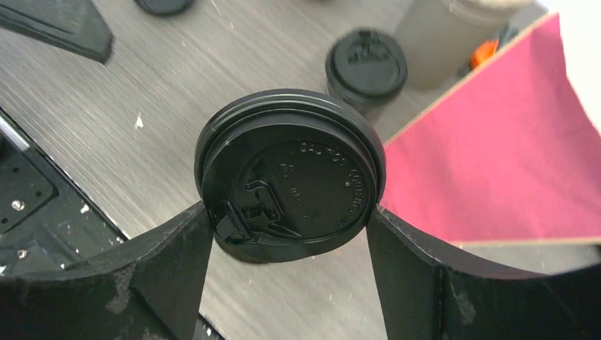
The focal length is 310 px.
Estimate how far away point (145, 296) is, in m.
0.080
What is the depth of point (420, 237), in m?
0.100
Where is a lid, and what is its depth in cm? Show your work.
Pixel: (288, 166)
Opposite edges: (201, 195), (383, 149)
Size in the image = √((383 − 201)² + (195 − 149)²) = 188 px
Real size ≈ 8.0 cm
Distance from the camera = focal length × real size ÷ size in the image = 310 × 8.0 ÷ 188 = 13.2 cm
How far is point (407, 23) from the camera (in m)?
0.385
